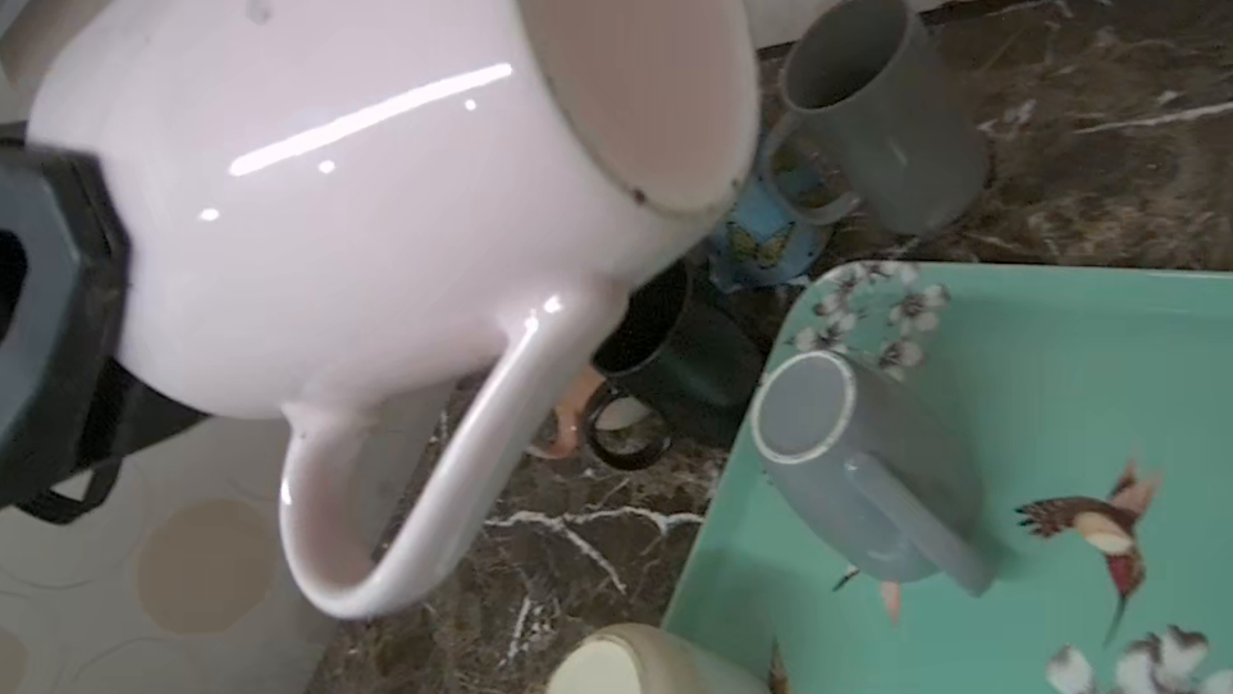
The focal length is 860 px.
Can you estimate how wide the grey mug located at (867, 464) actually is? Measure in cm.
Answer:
approx. 7.1 cm
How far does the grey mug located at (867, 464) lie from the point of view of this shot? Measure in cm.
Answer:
approx. 35.7 cm
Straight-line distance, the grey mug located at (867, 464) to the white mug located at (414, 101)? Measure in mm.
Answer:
approx. 290 mm
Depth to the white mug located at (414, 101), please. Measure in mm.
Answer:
approx. 100 mm
